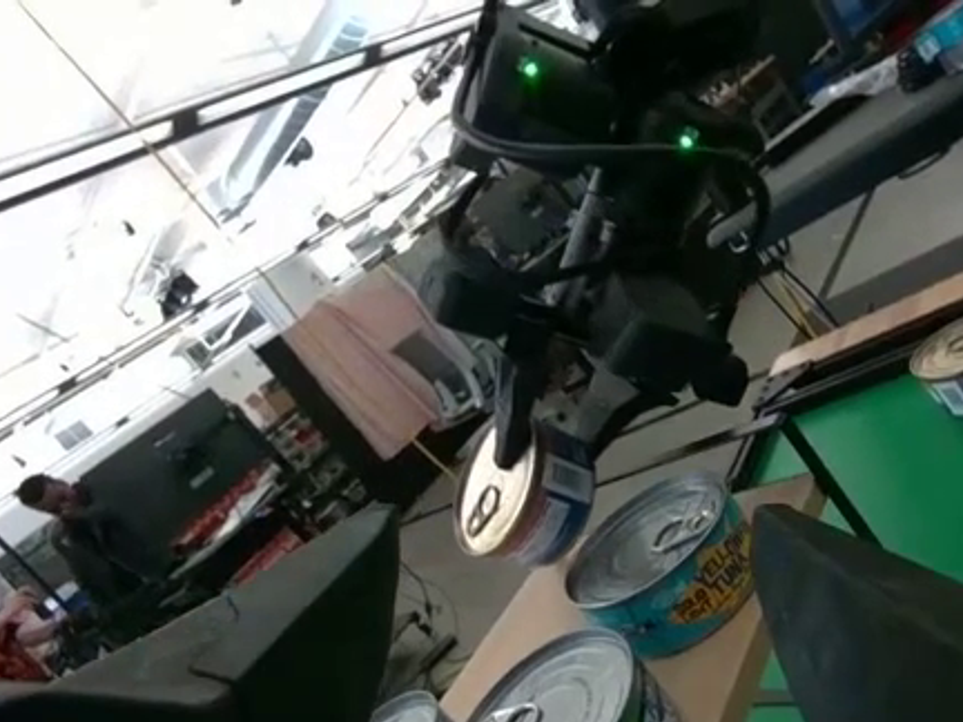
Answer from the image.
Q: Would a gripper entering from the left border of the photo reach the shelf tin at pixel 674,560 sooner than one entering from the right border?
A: no
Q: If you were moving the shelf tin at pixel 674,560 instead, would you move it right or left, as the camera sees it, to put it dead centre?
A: left
